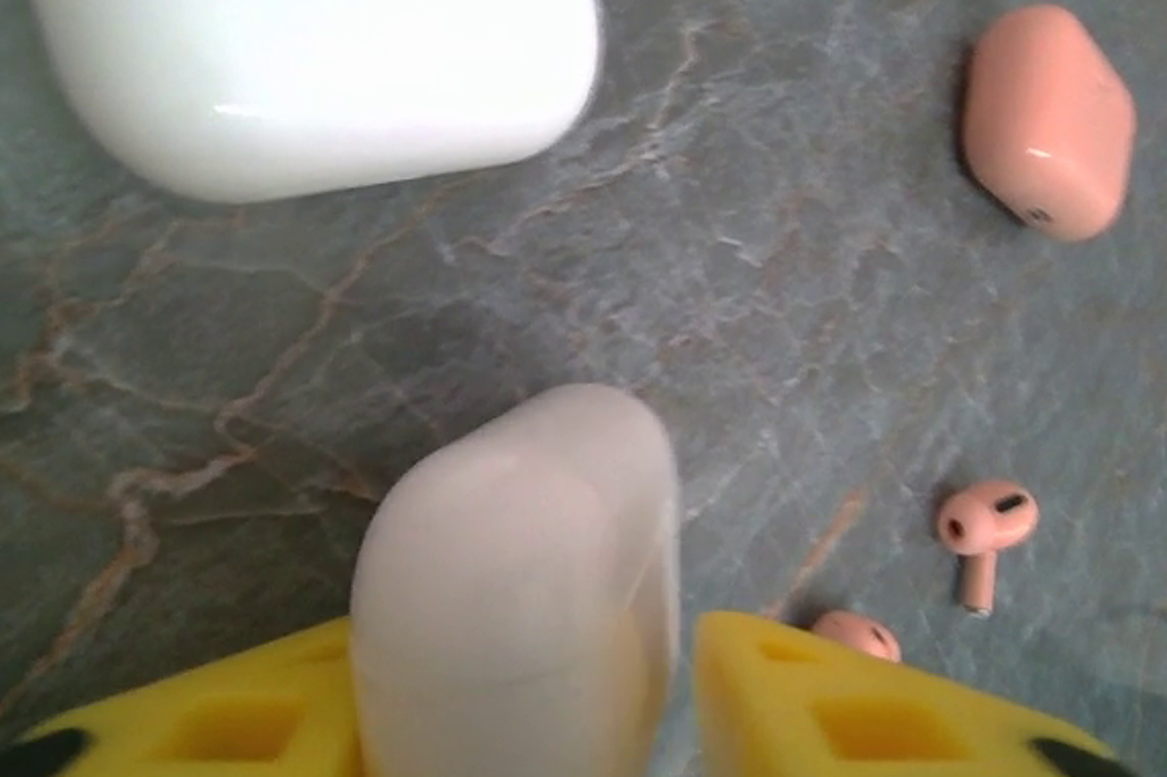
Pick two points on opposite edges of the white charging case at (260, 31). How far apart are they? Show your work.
Physical size ≈ 5.7 cm
Edges: (43, 31), (598, 31)
Apparent size = 598 − 43 = 555 px
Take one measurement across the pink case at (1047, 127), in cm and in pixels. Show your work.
Physical size ≈ 4.8 cm
Edges: (1032, 222), (1067, 11)
Apparent size = √((1067 − 1032)² + (222 − 11)²) = 214 px
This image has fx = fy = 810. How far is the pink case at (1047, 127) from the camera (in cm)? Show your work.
Distance = focal length × physical size / apparent size = 810 × 4.8 / 214 = 18.2 cm
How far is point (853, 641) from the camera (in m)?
0.144
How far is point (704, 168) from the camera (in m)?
0.133
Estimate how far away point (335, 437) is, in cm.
9.4
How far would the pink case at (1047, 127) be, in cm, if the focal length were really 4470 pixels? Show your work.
Distance = focal length × physical size / apparent size = 4470 × 4.8 / 214 = 100.3 cm
